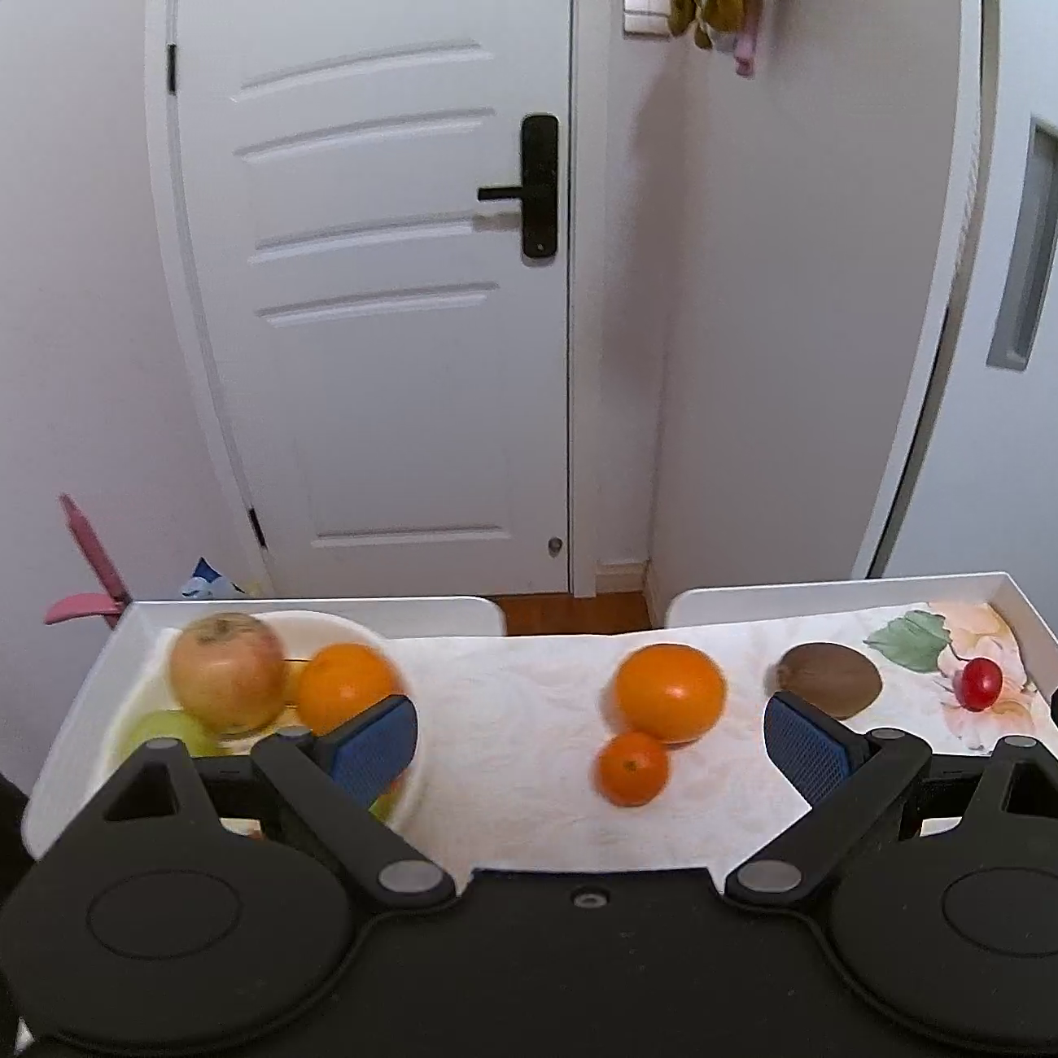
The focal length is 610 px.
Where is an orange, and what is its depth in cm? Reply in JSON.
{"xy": [669, 688], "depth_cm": 30.4}
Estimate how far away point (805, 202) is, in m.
0.479
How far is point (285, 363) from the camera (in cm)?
107.6
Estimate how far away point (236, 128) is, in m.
0.760
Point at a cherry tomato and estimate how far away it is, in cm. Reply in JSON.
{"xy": [981, 677], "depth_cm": 33.3}
